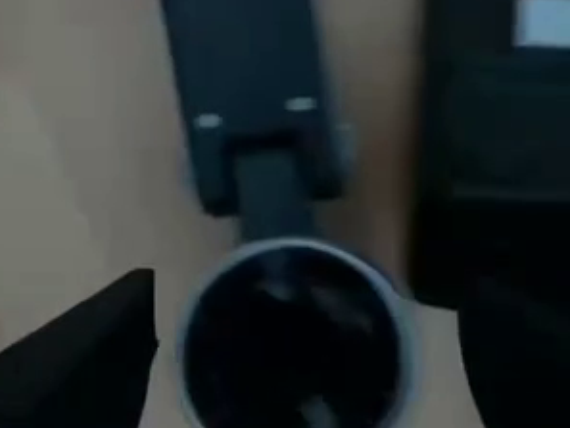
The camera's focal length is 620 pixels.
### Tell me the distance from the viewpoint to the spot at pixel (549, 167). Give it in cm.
18 centimeters

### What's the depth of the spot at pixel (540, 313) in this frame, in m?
0.09 meters

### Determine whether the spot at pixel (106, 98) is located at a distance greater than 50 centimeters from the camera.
Nope

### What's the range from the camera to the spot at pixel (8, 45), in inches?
7 inches

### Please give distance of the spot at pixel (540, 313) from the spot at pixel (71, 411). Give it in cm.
6 centimeters

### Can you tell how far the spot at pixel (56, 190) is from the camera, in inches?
7 inches

